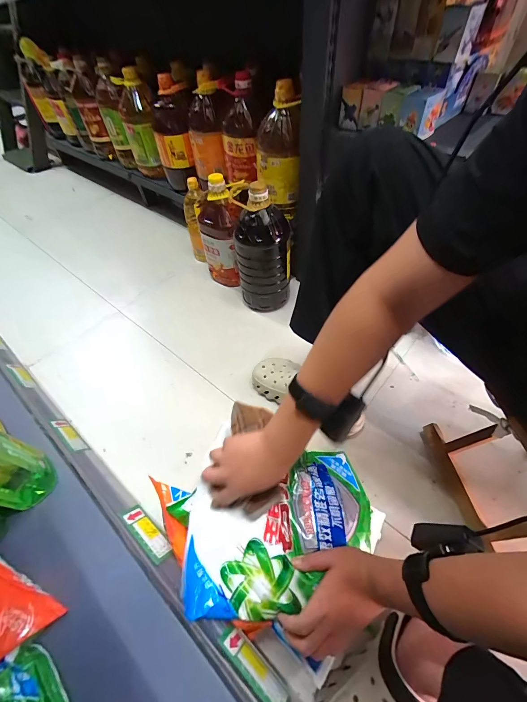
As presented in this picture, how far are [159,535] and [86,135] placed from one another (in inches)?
73.94

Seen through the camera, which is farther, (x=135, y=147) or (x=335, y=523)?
(x=135, y=147)

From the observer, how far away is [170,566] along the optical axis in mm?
415

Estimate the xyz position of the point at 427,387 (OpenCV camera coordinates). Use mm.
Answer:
(402, 91, 748)

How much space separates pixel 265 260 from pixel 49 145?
1.957m

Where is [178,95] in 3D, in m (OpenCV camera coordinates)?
(-0.284, -0.850, 1.014)

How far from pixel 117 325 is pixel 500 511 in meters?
1.006

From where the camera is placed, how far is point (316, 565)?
398 millimetres

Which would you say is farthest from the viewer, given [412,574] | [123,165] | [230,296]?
[123,165]

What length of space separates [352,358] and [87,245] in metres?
1.493

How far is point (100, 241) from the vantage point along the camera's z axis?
1.425 meters

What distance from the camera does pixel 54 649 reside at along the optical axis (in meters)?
0.359

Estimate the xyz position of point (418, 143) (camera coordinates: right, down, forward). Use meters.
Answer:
(0.174, -0.232, 0.342)

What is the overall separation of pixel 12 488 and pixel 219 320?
1.983 ft

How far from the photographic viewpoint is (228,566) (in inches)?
16.03

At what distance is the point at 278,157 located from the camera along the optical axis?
0.814m

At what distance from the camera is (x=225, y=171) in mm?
1019

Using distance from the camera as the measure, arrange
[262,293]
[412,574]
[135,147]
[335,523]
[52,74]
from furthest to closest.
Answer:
1. [52,74]
2. [135,147]
3. [262,293]
4. [335,523]
5. [412,574]

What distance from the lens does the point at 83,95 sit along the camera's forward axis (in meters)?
1.395

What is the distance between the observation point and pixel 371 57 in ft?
2.011

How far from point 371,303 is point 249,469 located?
0.260 metres

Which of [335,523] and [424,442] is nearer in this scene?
[335,523]

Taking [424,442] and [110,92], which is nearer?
[424,442]
